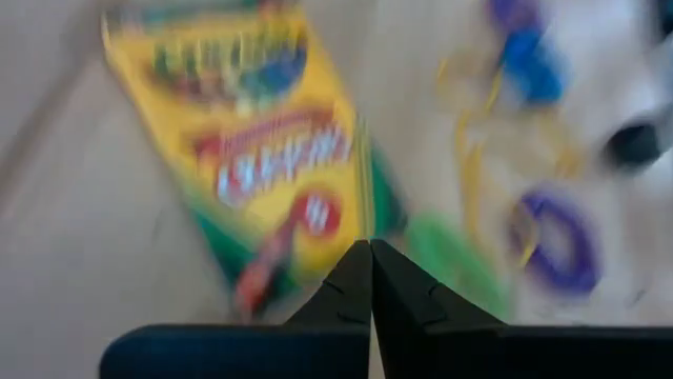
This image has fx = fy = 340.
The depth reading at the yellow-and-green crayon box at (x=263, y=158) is 5 in.
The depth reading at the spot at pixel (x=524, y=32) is 9 in.
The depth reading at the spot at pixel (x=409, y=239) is 5 in.
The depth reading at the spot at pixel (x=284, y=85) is 5 in.
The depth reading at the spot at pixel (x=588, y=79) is 10 in.
